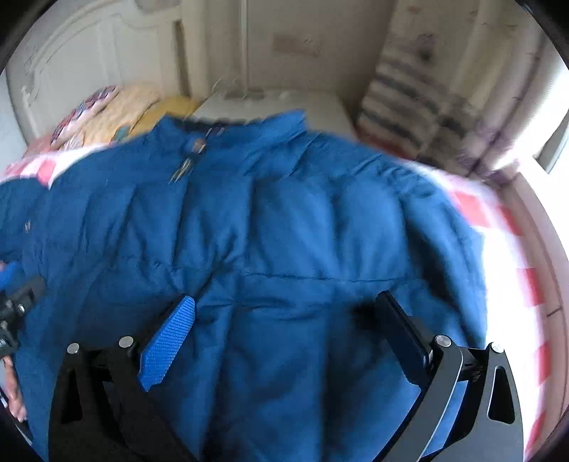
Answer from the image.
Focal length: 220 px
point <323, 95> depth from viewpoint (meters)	0.717
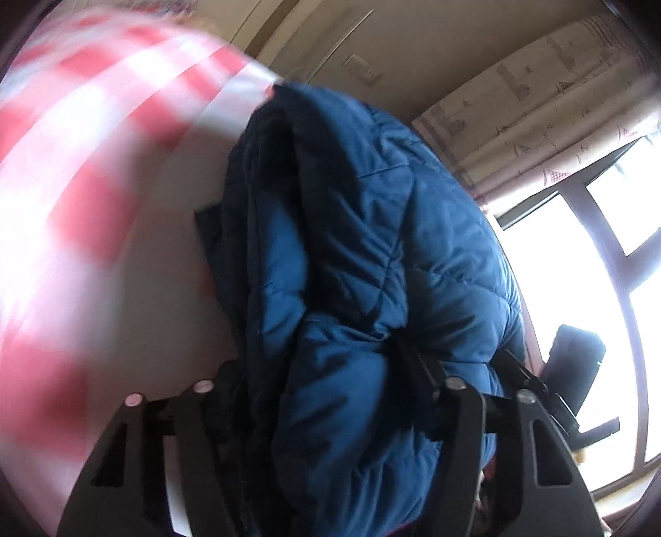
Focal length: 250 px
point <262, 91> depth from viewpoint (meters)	0.319
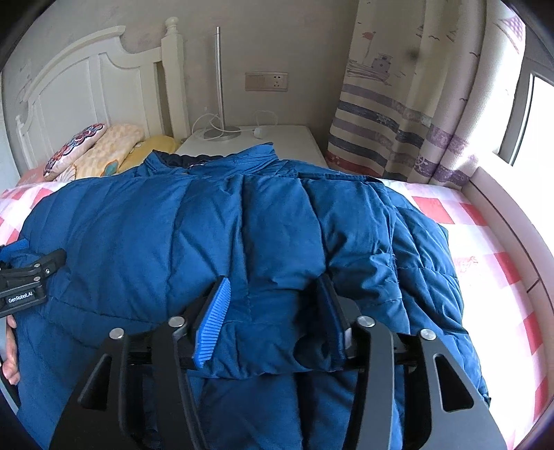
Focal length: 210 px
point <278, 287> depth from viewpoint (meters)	0.112
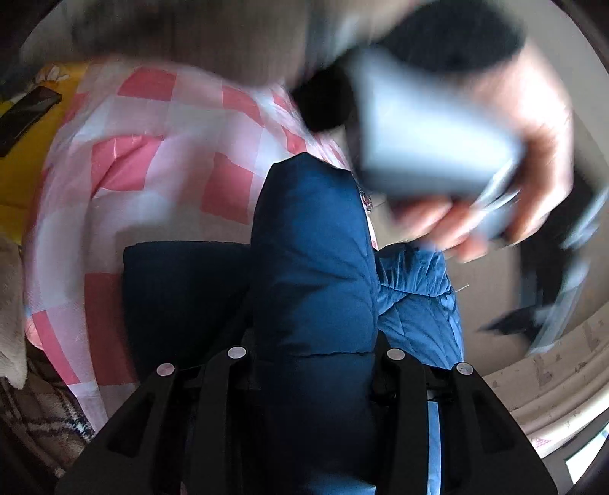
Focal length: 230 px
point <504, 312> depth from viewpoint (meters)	0.923
